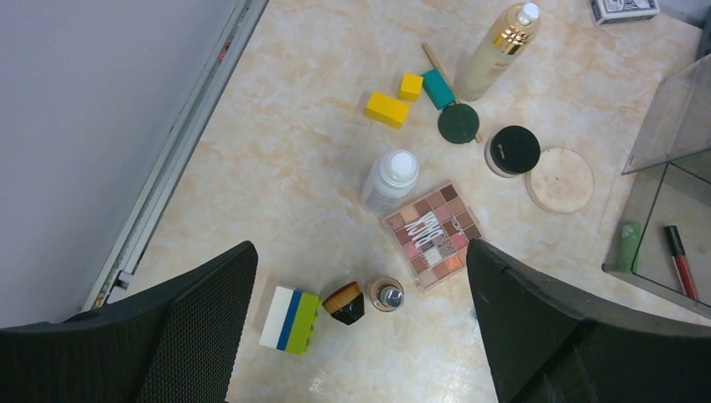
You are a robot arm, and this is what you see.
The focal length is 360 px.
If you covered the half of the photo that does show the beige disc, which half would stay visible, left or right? Left.
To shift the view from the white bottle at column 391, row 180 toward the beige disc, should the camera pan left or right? Right.
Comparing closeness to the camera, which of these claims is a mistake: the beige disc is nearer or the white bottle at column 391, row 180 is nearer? The beige disc is nearer.
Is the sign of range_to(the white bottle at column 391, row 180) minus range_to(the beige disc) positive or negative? Negative.
